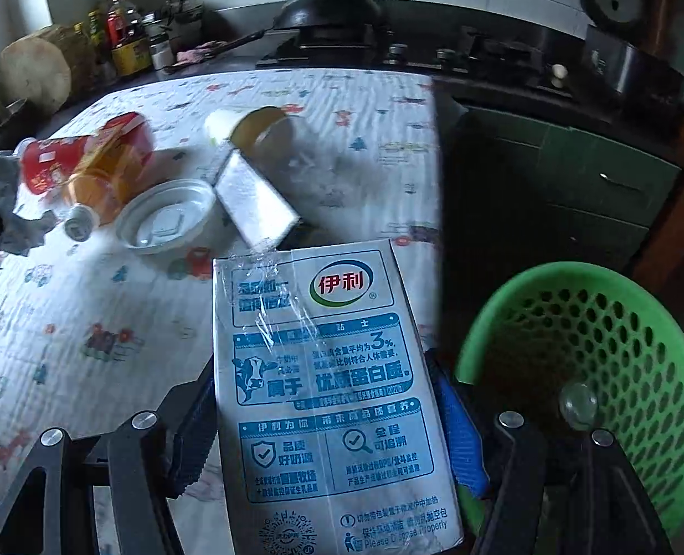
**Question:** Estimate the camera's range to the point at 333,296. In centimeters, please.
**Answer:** ~10.6 cm

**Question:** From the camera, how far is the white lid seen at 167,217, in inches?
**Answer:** ~10.7 in

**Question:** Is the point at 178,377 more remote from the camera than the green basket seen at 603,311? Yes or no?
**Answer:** No

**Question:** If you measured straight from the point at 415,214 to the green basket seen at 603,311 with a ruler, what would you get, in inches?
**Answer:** ~8.5 in

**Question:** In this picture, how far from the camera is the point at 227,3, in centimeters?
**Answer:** ~85.3 cm

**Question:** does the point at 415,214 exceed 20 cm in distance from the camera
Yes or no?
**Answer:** Yes

